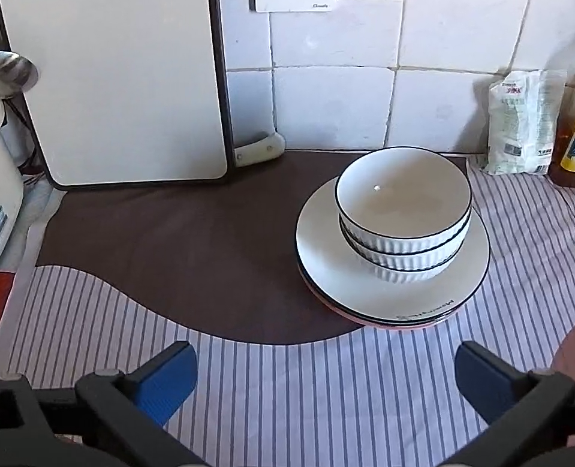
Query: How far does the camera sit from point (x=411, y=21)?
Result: Approximately 46.0 cm.
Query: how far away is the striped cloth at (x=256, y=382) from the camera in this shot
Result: Approximately 40.3 cm.
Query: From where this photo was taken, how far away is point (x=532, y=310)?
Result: Approximately 43.3 cm.
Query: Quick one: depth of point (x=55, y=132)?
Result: Approximately 51.8 cm.
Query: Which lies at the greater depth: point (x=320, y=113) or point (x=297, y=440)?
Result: Point (x=320, y=113).
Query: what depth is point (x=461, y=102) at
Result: Approximately 54.1 cm.
